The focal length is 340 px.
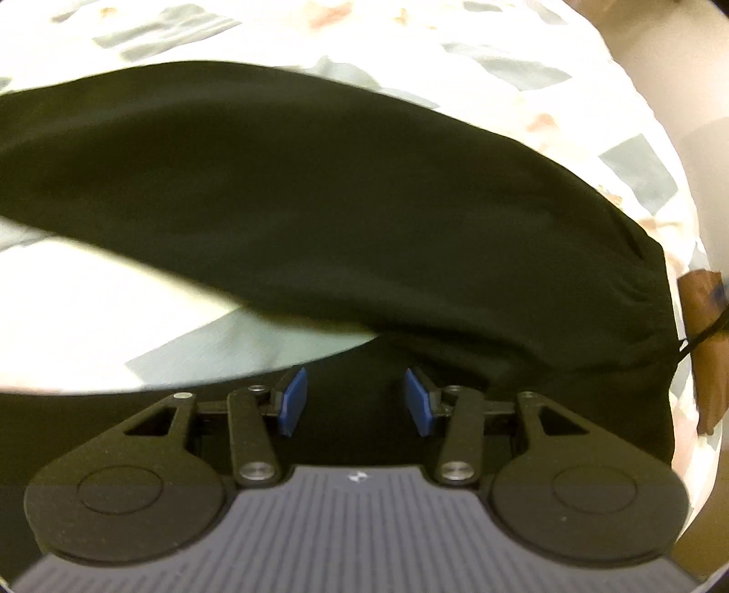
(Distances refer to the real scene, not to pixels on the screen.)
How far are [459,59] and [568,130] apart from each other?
172 mm

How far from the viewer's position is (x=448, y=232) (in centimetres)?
24.0

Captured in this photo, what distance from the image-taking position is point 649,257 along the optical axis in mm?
312

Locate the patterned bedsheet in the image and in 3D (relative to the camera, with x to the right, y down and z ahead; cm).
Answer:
(137, 292), at (-14.8, 0.1, 19.1)

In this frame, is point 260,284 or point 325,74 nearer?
point 260,284

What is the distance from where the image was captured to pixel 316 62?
0.928ft

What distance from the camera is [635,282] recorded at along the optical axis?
0.290 metres

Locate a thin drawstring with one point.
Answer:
[702,333]

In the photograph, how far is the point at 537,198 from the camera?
0.919ft

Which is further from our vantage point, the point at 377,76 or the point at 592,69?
the point at 592,69

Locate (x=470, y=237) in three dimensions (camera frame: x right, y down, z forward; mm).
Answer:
(83, -40, 243)

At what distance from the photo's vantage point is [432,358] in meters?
0.202

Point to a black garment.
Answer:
(319, 192)

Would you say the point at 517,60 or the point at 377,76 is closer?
the point at 377,76

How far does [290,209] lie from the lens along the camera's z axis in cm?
22.1

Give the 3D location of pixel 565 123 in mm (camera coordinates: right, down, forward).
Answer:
(276, -225, 356)

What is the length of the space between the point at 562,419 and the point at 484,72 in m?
0.430

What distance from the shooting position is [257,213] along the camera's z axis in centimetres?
21.6

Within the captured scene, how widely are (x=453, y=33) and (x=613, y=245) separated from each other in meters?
0.360

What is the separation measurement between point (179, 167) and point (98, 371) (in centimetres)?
15.2
